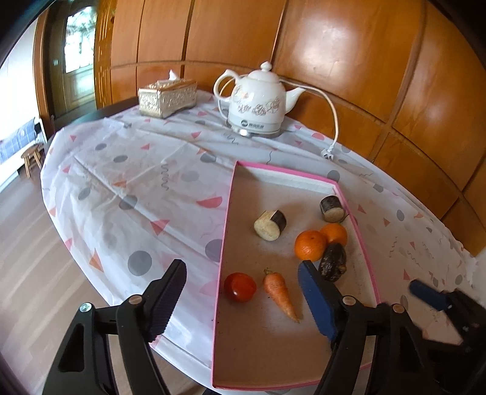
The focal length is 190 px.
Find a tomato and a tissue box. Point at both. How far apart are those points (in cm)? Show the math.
Tomato: at (240, 287), depth ≈ 15.9 cm
Tissue box: at (167, 97), depth ≈ 42.5 cm
Difference across the image ≈ 44.2 cm
Depth difference = 42.5 - 15.9 = 26.6 cm
Total distance = sqrt(difference across the image^2 + depth difference^2) = sqrt(44.2^2 + 26.6^2) = 51.6 cm
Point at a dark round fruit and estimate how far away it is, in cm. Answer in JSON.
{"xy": [333, 261], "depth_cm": 17.8}
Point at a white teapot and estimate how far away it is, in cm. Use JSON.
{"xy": [258, 103], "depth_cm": 37.5}
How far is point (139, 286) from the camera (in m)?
0.164
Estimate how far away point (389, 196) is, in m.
0.350
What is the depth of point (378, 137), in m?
0.396
